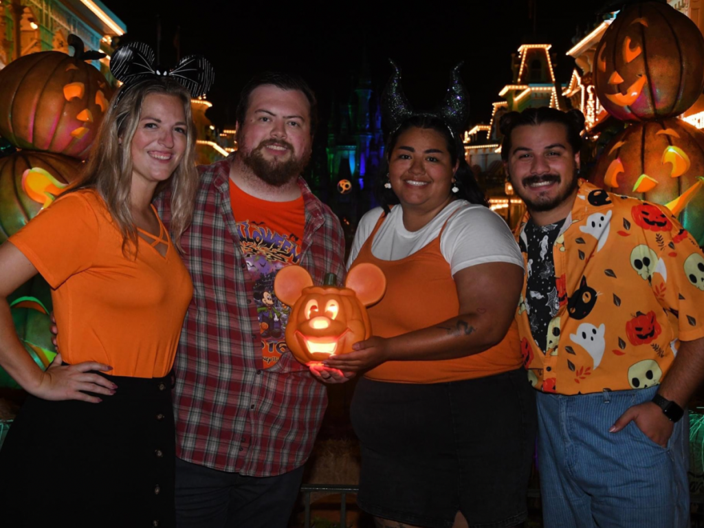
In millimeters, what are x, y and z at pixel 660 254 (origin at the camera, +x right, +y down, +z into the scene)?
(1406, -42, 2795)

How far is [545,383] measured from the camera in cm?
294

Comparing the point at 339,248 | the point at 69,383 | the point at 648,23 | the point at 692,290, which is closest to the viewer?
the point at 69,383

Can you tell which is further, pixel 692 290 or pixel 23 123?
pixel 23 123

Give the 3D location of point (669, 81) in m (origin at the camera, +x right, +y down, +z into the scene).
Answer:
(2.93, -1.69, 5.67)

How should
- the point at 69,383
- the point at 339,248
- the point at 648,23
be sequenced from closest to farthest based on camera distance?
1. the point at 69,383
2. the point at 339,248
3. the point at 648,23

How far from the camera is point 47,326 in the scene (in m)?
6.59

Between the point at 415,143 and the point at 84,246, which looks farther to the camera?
the point at 415,143

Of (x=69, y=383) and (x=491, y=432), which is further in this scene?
(x=491, y=432)

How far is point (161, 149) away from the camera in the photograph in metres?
2.71

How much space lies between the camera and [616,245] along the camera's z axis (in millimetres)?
2852

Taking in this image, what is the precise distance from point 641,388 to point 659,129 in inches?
154

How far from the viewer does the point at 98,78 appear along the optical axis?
245 inches

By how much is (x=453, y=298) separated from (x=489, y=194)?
77.0 feet

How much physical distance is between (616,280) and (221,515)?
88.3 inches

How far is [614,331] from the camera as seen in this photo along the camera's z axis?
2826 mm

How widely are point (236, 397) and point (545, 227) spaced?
1.78 metres

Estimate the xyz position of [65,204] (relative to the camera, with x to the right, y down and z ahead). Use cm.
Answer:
(-112, -23, 240)

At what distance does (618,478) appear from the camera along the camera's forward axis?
279cm

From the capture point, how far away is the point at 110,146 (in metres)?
2.62

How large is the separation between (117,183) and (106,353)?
2.33 ft

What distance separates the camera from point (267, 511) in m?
3.21

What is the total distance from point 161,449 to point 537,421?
1808 mm
